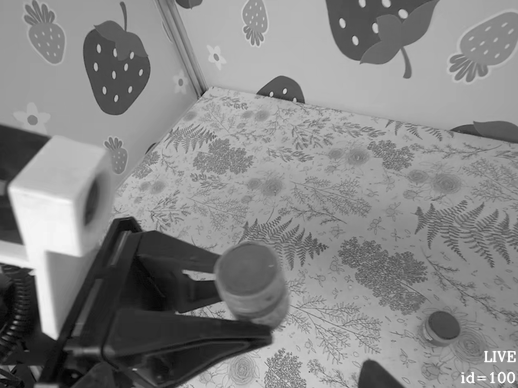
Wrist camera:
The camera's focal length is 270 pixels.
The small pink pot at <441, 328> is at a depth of 324 mm.
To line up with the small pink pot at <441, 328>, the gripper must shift right.
